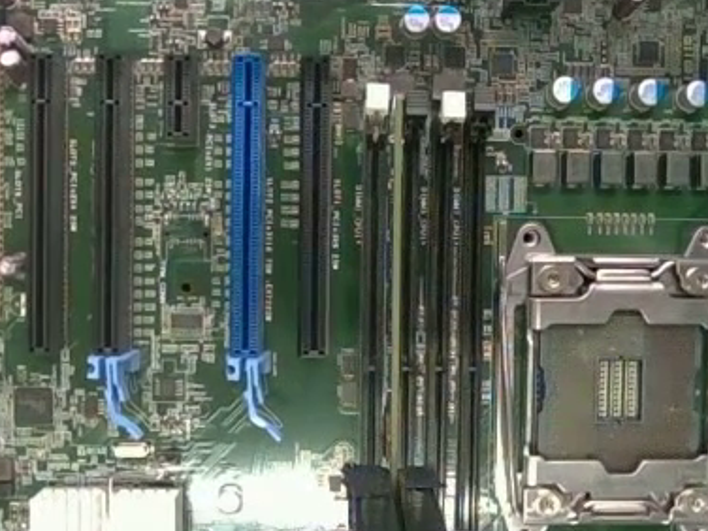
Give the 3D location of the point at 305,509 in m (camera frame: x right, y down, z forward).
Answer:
(-0.015, 0.077, 0.234)

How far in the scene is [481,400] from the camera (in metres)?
0.23

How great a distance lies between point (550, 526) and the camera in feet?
0.77

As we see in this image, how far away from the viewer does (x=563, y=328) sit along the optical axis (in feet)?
0.76

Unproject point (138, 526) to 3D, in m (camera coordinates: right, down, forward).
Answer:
(-0.065, 0.079, 0.226)

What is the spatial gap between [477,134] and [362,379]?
0.08 m

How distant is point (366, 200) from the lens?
9.09 inches

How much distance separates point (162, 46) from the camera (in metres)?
0.23

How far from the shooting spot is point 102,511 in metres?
0.23

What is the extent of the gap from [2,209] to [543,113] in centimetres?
17.1

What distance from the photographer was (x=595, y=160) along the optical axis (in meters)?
0.23

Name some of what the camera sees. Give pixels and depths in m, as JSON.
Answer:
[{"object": "board", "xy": [196, 253], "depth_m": 0.232}, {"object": "socket", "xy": [627, 385], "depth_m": 0.232}]

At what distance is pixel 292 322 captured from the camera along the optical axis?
9.15 inches

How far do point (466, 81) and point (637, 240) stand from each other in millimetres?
74

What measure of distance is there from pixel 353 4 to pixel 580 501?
0.561ft
